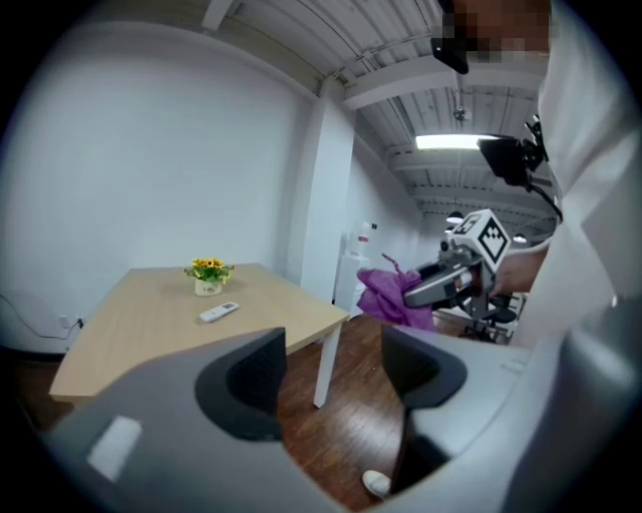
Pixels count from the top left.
1. Could you estimate how far the remote seen at 218,314 is from the camera (cm)?
The depth is 46.1 cm.
2. Can you see whether the surface at 262,241 or the surface at 209,297 is farther from the camera?
I think the surface at 262,241.
3. Camera-to-flowers seen at 208,276 range (cm)?
Somewhere near 55.5 cm.
4. Camera-to-surface at 296,191 range (cm)?
I'd say 134.4 cm.
5. The surface at 433,237 or the surface at 406,132: which one is nearer the camera?
The surface at 406,132, it seems.
6. What depth does the camera see the surface at 278,307 at (cm)?
64.1 cm.
7. How far from the camera would you say the surface at 277,343 is (cm)?
Its depth is about 9.6 cm.
